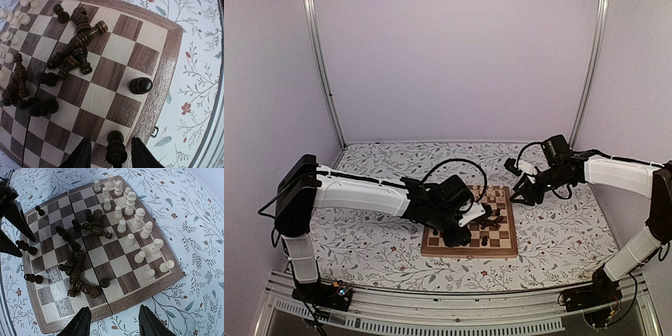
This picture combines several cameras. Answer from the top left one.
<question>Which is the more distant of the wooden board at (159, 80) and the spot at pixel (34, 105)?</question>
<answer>wooden board at (159, 80)</answer>
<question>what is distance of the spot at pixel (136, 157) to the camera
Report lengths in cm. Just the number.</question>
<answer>7.8</answer>
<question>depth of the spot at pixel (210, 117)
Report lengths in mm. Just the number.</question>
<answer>142</answer>
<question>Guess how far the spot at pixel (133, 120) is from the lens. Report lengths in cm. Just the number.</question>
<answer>12.2</answer>
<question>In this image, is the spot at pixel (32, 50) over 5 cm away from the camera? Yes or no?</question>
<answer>Yes.</answer>
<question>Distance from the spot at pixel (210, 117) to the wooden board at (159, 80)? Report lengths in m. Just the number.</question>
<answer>0.125</answer>
